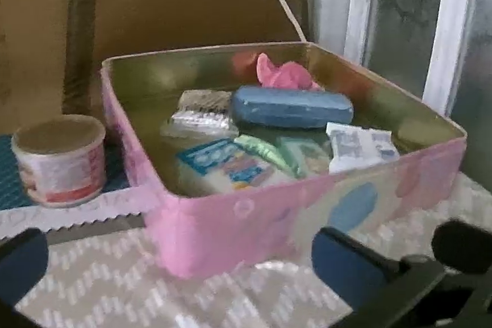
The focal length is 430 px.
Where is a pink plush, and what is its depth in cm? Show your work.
Location: (290, 74)
Opposite edges: (257, 70), (310, 74)
Span in pixels = sqrt((310 - 257)^2 + (74 - 70)^2) = 53 px
Real span ≈ 6.9 cm
Depth = focal length * real span / span in pixels = 430 * 6.9 / 53 = 56.0 cm
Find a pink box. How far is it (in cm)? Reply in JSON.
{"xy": [204, 236], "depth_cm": 26.7}
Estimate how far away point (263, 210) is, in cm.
27.3
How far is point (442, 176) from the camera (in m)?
0.34
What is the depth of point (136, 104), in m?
0.53
